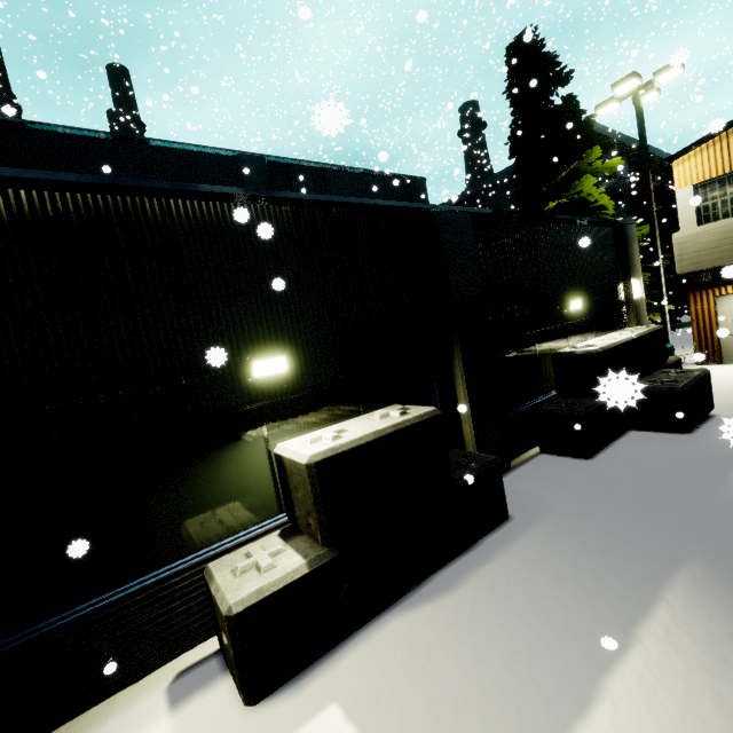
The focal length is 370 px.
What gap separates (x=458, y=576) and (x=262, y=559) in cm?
232

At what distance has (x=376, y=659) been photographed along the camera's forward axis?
348cm

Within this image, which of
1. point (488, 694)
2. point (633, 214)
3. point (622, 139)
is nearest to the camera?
point (488, 694)

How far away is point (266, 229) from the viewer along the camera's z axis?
3656 mm

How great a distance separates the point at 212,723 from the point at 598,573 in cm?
404

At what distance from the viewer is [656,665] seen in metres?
2.93

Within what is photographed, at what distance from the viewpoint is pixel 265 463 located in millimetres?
4699

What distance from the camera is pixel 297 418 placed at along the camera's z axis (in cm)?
498

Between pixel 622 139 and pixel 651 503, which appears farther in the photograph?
pixel 622 139

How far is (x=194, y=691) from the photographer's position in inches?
137

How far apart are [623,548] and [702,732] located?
6.85 feet

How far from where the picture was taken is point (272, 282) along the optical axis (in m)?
4.73

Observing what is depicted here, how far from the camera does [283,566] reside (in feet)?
11.8

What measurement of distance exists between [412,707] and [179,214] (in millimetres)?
5249

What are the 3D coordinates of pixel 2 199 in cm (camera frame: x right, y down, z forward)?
(-328, -150, 331)

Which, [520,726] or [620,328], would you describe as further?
[620,328]

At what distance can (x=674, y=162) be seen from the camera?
13.3 metres

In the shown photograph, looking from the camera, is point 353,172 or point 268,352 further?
point 353,172

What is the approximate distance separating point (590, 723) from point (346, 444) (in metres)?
2.81

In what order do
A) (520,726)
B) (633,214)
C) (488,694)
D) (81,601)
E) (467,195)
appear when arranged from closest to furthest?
(520,726), (488,694), (81,601), (633,214), (467,195)

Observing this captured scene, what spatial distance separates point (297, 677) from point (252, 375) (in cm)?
305

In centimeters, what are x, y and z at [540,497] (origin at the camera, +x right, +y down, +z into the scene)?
(278, 210, 587)

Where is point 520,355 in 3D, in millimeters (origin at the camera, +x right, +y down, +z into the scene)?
(3389, -239, 8062)
